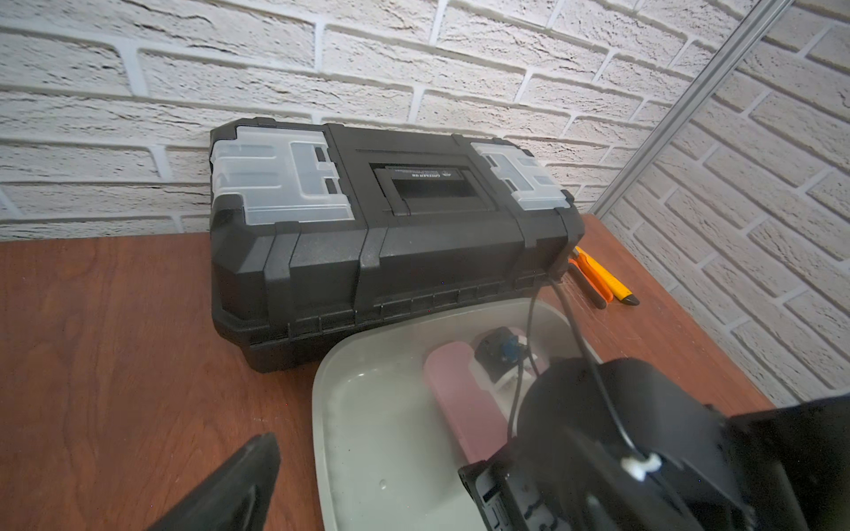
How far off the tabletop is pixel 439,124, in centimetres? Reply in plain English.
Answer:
Its height is 14.9 centimeters.
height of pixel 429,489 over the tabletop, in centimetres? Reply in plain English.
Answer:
It's 0.0 centimeters up.
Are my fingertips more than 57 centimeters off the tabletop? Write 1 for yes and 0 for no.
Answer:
0
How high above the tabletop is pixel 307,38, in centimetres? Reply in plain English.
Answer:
It's 22.9 centimeters up.
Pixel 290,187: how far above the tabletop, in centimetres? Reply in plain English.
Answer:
Its height is 17.9 centimeters.
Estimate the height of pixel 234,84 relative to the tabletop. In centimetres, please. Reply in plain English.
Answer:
Its height is 17.9 centimeters.
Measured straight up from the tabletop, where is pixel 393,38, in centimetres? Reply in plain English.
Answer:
It's 24.2 centimeters up.
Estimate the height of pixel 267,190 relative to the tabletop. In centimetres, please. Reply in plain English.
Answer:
Its height is 18.0 centimeters.
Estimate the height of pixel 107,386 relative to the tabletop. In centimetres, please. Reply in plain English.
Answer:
It's 0.0 centimeters up.
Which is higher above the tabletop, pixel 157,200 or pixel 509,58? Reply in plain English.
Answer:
Pixel 509,58 is higher.
